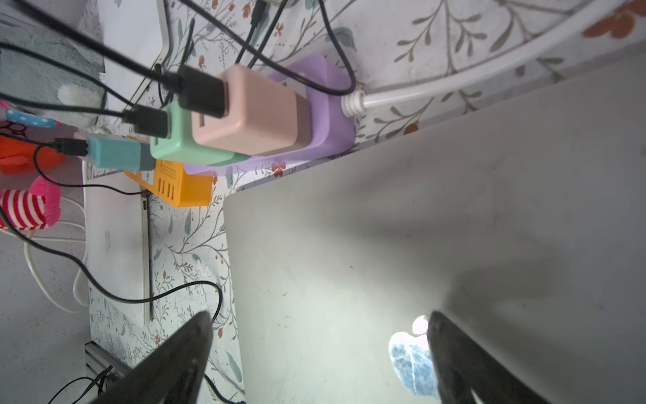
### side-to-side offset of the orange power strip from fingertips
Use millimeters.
Left by 135mm.

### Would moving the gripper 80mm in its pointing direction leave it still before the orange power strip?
Yes.

